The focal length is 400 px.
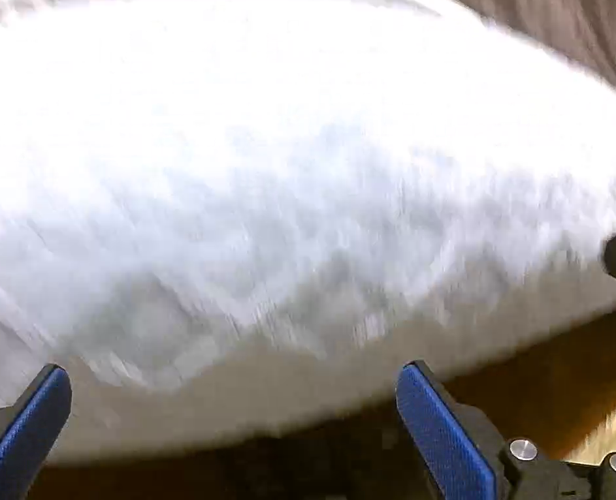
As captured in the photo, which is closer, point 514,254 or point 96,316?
point 96,316

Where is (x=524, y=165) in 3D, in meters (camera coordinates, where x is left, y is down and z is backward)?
(-0.158, -0.059, -0.256)

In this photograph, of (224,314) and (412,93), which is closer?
(224,314)

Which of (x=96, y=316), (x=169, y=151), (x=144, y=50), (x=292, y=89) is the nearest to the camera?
(x=96, y=316)

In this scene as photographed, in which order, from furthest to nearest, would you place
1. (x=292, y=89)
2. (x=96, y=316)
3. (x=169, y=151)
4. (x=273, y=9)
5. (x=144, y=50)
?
1. (x=273, y=9)
2. (x=144, y=50)
3. (x=292, y=89)
4. (x=169, y=151)
5. (x=96, y=316)

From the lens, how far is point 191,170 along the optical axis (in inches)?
7.73

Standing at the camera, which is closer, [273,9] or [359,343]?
[359,343]

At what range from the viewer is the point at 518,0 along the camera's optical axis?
0.935 meters

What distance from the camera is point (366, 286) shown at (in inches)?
7.55

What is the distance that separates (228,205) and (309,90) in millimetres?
151

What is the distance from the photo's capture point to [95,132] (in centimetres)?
21.3

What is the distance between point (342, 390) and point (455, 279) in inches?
3.33

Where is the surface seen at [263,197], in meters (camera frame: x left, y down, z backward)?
(0.021, -0.025, -0.192)

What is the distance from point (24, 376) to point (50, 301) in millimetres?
34

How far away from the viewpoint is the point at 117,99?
25.0cm

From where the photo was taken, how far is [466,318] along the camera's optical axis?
0.218 metres

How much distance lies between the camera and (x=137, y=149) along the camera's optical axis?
20.4cm

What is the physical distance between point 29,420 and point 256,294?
0.360 feet

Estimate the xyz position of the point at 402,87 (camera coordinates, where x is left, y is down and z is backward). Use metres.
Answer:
(-0.085, -0.137, -0.319)

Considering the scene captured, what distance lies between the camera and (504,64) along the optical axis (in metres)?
0.505

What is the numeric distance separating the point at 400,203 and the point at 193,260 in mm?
110

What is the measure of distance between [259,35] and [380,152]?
275mm

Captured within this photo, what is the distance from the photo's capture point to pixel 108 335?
0.150m
